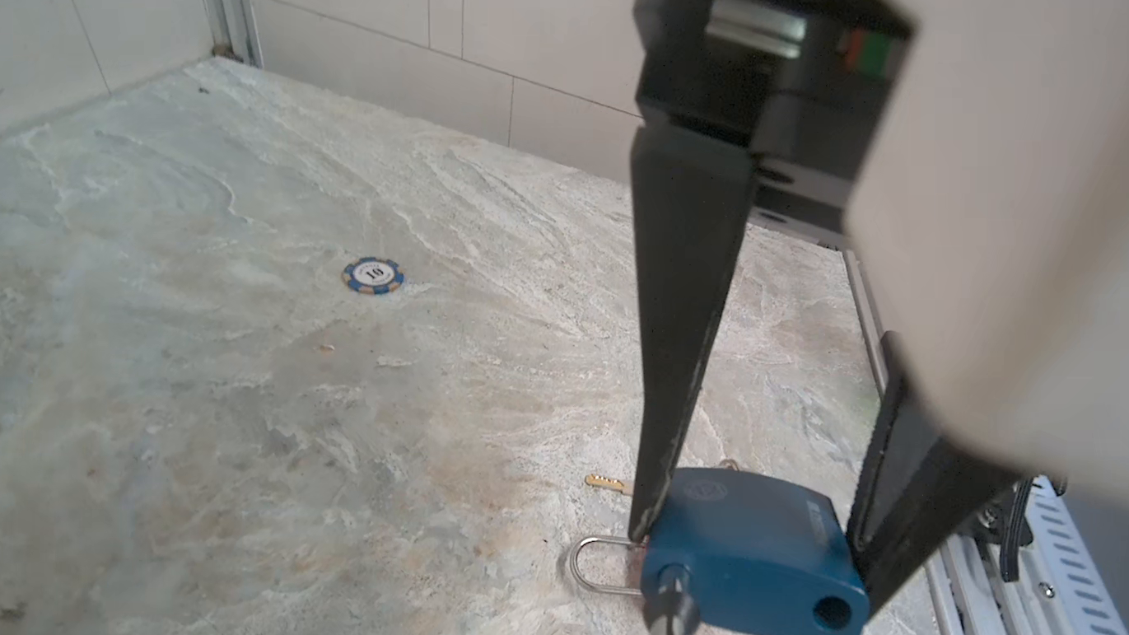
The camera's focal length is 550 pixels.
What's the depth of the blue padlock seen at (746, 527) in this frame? 11.5 centimeters from the camera.
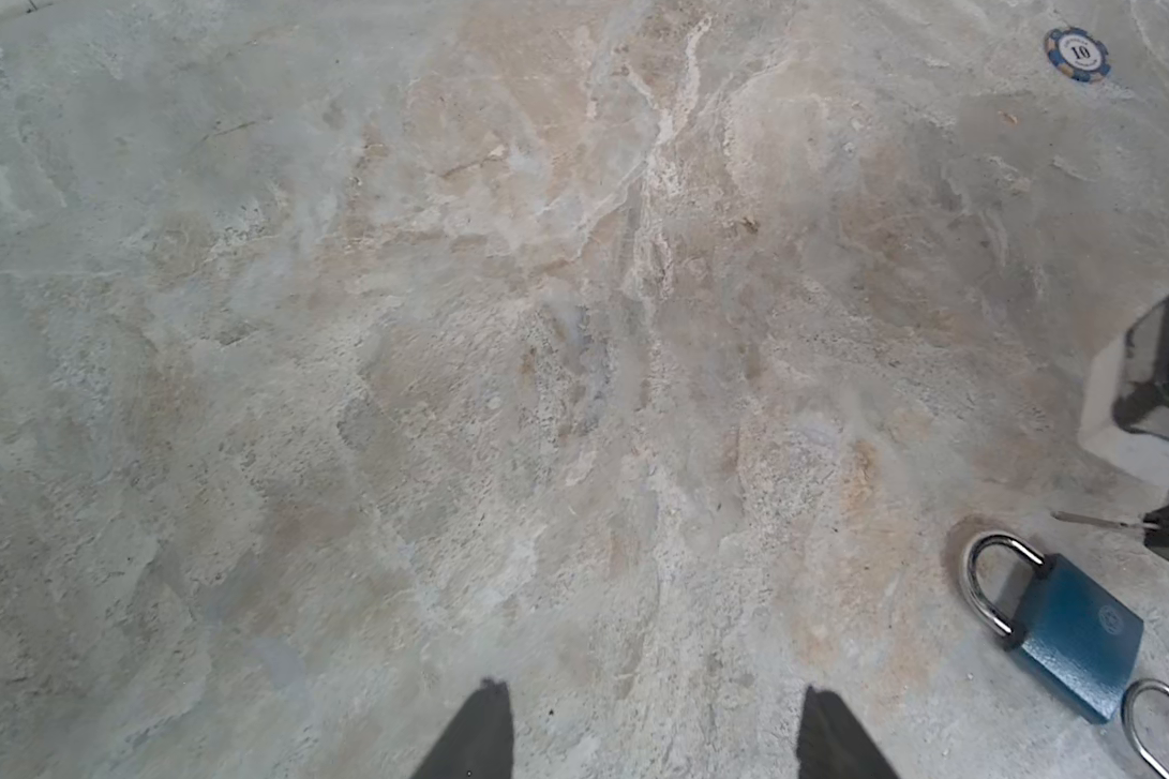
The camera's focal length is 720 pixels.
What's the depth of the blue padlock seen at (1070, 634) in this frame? 27.7 centimeters from the camera.
